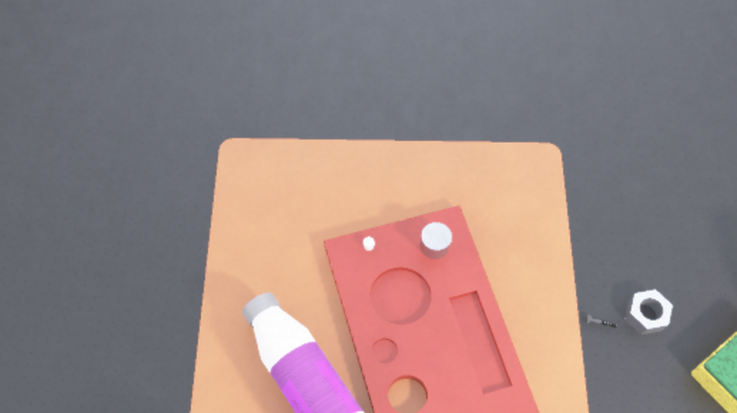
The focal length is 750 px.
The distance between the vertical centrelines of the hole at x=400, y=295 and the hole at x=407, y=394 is 9 cm.
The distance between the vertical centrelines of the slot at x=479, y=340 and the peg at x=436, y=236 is 9 cm.
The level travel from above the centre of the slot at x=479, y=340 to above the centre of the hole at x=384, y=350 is 8 cm.
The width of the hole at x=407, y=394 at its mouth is 3 cm.
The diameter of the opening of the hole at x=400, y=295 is 5 cm.
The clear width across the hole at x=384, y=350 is 2 cm.
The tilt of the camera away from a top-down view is 28 degrees.
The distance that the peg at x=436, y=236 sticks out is 2 cm.
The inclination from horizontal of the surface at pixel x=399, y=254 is 0 degrees.
